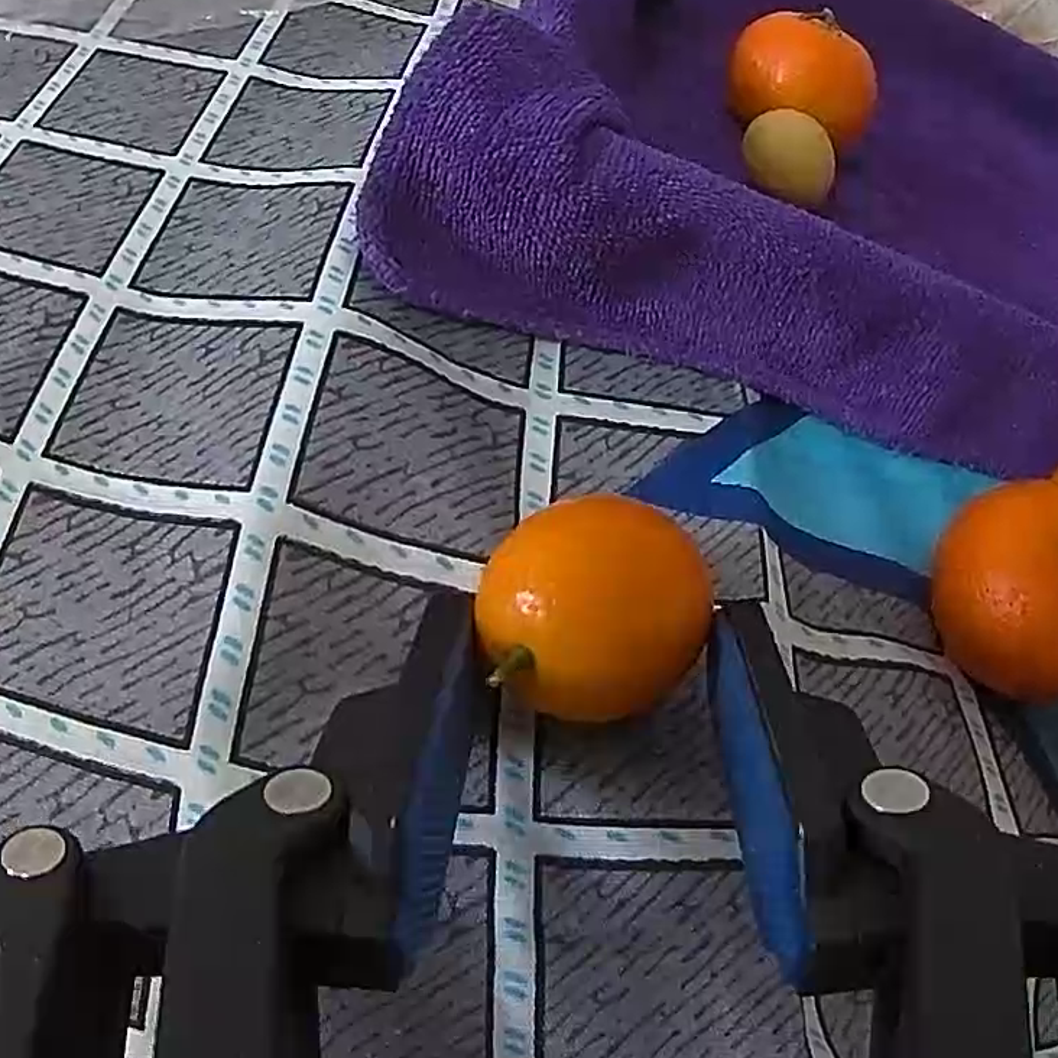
Is the orange at (594, 597) more than 40 millimetres in width? Return a boolean. Answer: false
From the camera, how far is the plush purple towel? Answer: ~238 millimetres
How far is the orange at (594, 597) from where the picture was taken? Answer: ~105 millimetres
Can you tell how far the small dull yellow-green fruit at (788, 153) is from the camera? Answer: ~205 millimetres
